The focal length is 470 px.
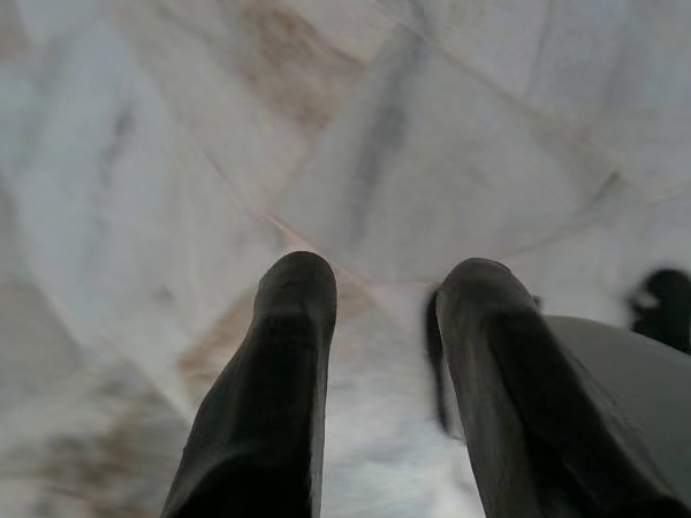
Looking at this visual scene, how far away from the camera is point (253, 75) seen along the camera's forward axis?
639 millimetres

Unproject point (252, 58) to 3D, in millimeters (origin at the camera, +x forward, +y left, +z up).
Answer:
(638, 126, 275)

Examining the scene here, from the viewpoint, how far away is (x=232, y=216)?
64.9 centimetres

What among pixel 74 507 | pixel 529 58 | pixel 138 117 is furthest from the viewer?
pixel 74 507

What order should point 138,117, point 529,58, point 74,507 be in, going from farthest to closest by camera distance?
point 74,507, point 138,117, point 529,58

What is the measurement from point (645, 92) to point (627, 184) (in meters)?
0.120

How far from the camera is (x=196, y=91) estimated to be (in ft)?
2.129

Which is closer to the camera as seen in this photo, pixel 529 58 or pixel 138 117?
pixel 529 58

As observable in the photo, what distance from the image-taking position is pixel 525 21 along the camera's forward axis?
599 mm

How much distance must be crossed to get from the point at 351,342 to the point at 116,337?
346 millimetres

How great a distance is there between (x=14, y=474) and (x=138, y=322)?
0.390 m

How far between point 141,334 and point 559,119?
647 mm

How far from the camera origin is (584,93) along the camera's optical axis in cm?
59.3

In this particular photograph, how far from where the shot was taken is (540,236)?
0.604m

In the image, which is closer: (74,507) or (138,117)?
(138,117)

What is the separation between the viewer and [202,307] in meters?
0.658

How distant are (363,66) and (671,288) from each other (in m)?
0.499

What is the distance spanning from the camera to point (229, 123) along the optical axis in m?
0.644

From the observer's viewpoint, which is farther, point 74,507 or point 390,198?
point 74,507

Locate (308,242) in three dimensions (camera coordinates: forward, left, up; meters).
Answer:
(0.638, 0.050, 0.022)

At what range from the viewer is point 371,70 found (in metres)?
0.621

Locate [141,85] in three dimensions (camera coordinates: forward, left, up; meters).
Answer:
(0.663, 0.289, 0.246)

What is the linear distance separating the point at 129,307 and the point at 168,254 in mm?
99
